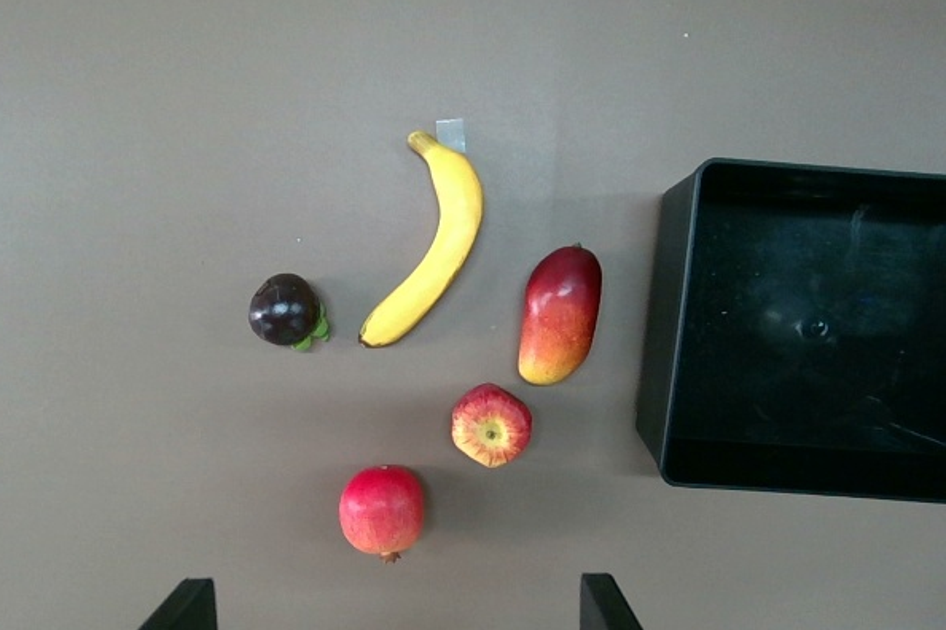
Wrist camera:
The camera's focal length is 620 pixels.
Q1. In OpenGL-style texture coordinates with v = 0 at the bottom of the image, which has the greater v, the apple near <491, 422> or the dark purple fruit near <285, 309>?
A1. the dark purple fruit

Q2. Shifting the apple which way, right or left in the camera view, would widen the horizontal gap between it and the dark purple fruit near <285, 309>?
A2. right

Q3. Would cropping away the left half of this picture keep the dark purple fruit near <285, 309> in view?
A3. no

